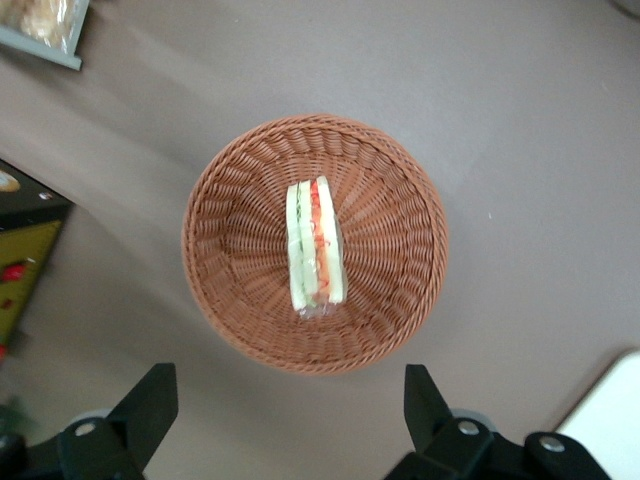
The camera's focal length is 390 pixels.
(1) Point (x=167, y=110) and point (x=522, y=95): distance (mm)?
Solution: roughly 406 mm
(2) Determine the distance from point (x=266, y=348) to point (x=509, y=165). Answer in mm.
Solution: roughly 356 mm
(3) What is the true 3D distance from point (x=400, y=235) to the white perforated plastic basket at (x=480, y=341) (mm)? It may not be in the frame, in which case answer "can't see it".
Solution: can't see it
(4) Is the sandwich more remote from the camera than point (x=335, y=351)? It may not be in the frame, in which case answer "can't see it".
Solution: no
